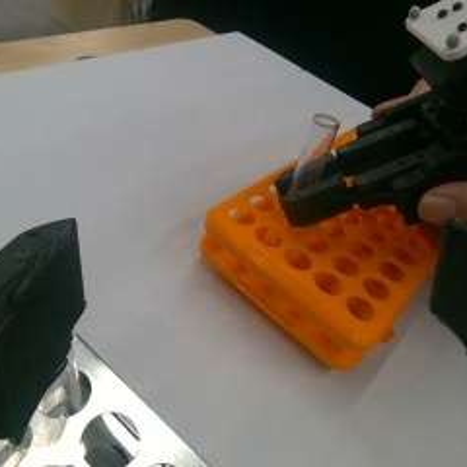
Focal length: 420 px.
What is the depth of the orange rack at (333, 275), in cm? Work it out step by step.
Physical size ≈ 12.6 cm
Edges: (221, 203), (401, 311)
Apparent size = √((401 − 221)² + (311 − 203)²) = 210 px
Depth = focal length × physical size ÷ apparent size = 420 × 12.6 ÷ 210 = 25.2 cm
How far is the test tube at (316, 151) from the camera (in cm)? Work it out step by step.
Physical size ≈ 4.1 cm
Edges: (305, 186), (329, 116)
Apparent size = √((329 − 305)² + (186 − 116)²) = 74 px
Depth = focal length × physical size ÷ apparent size = 420 × 4.1 ÷ 74 = 23.3 cm
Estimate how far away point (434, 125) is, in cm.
23.8
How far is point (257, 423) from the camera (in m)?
0.228
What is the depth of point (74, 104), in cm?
40.2
